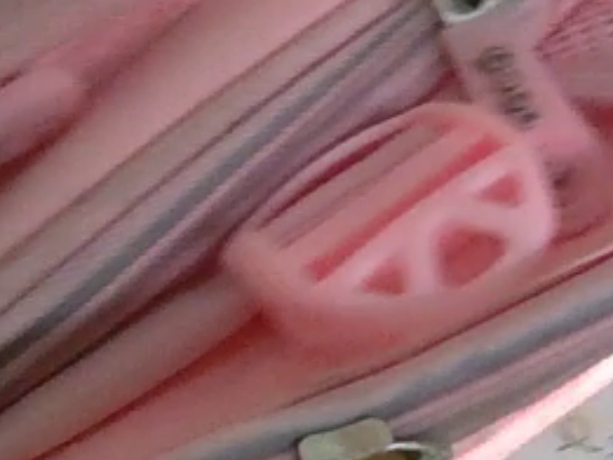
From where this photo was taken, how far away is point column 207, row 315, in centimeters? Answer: 10.6 cm.
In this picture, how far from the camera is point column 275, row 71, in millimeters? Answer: 116 mm.
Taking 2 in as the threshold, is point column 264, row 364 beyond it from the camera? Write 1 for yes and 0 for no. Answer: 1
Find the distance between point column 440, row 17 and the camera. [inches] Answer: 4.8 in.
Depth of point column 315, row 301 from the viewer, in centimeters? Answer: 9.9 cm.
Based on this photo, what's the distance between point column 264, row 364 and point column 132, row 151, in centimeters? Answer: 3.0 cm.
